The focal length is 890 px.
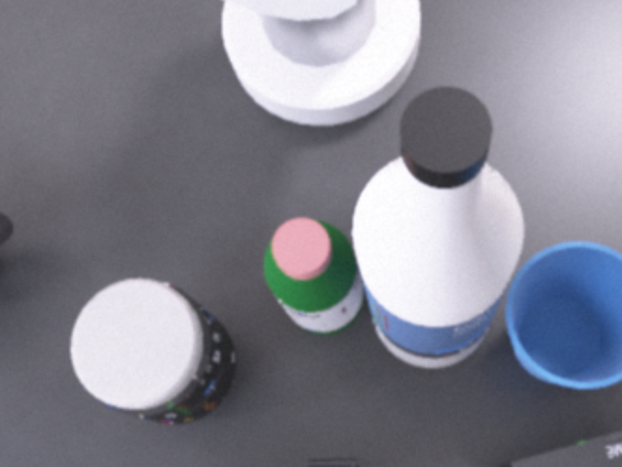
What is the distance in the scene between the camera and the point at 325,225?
0.50 metres

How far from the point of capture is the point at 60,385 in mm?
590

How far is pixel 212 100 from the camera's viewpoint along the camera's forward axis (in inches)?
25.00

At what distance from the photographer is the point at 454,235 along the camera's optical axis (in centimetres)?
34.8

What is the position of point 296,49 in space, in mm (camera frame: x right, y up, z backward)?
(-9, 118, -576)

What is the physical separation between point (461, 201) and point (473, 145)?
3.6 centimetres

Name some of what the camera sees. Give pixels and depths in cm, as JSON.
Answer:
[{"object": "cup", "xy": [581, 316], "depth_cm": 55.9}, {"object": "jar", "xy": [152, 353], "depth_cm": 48.7}, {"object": "bottle", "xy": [315, 276], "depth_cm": 47.7}]

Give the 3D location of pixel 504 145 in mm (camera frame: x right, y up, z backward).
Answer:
(131, 60, -601)

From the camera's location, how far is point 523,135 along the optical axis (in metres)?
0.60

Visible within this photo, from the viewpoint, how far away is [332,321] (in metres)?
0.54

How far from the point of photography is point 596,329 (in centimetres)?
55.6

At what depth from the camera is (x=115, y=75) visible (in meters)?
0.65
